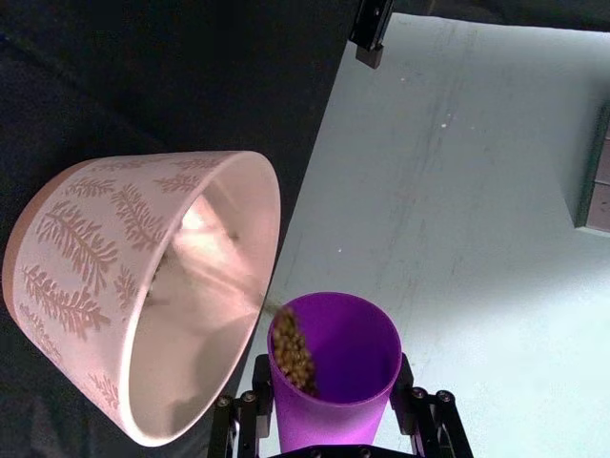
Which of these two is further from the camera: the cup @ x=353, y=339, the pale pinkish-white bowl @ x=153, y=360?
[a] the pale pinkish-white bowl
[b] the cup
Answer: [a] the pale pinkish-white bowl
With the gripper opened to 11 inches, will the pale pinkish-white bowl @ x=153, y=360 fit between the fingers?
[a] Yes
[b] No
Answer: [a] Yes
